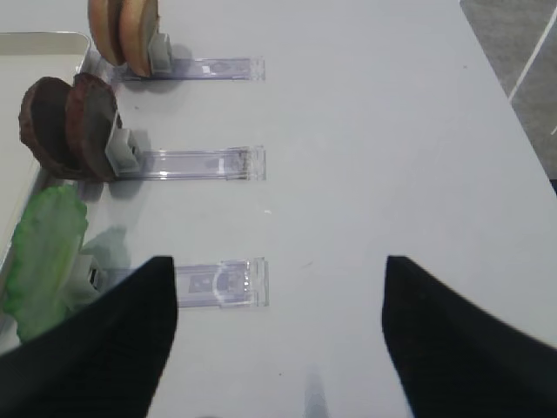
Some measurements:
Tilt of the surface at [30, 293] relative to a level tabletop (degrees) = 72 degrees
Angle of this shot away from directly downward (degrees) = 35 degrees
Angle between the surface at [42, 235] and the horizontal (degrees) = 86 degrees
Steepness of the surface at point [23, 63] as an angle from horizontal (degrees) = 1 degree
